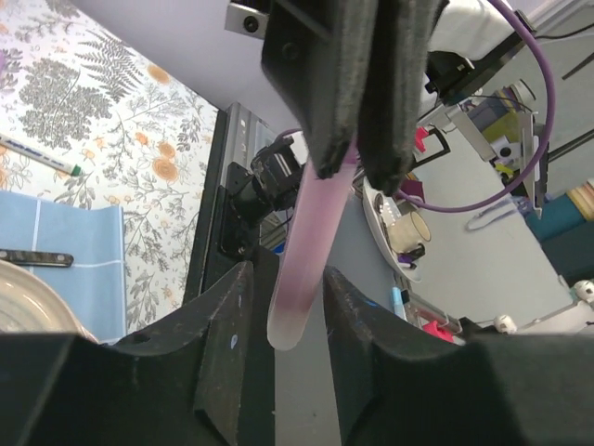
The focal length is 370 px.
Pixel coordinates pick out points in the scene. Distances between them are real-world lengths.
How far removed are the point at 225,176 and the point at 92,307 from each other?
0.321 metres

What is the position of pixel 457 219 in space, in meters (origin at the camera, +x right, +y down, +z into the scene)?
(1.162, -0.046, 2.516)

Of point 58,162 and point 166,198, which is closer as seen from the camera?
point 58,162

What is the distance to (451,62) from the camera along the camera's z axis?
1.446 feet

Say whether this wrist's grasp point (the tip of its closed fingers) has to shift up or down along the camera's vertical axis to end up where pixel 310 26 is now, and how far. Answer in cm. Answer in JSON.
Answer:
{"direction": "up", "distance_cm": 7.6}

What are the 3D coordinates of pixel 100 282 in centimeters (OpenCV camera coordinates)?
(-19.2, 5.6, 36.7)

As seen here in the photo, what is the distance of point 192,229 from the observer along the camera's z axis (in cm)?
50.3

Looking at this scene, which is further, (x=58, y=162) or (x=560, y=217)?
(x=560, y=217)

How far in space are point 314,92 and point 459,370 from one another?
87 millimetres

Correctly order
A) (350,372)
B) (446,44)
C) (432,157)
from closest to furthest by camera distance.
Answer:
(350,372) → (446,44) → (432,157)

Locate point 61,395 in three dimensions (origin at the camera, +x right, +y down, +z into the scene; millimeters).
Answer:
(-21, 16, 34)

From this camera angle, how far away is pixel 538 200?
2.213 feet

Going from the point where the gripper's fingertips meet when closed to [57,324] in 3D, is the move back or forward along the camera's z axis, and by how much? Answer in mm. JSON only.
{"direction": "forward", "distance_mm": 165}

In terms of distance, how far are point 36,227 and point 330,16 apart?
1.230ft

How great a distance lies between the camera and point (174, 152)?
55.8cm

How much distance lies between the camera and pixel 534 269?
6.915 feet

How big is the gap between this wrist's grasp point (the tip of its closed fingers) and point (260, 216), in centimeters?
42.8

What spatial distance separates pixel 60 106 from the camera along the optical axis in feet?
1.485

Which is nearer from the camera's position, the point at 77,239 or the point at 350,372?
the point at 350,372

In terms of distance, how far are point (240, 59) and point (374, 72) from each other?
26.88 inches

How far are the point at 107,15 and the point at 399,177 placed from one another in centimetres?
72.2

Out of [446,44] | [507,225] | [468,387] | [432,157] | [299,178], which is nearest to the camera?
[468,387]

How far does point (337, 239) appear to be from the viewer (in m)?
0.781

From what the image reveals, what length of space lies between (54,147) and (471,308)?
2.399 metres

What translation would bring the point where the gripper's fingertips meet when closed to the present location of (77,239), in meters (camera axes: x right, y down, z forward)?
(-0.221, -0.005, 0.229)

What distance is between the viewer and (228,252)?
52.2 centimetres

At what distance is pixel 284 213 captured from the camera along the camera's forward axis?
0.671m
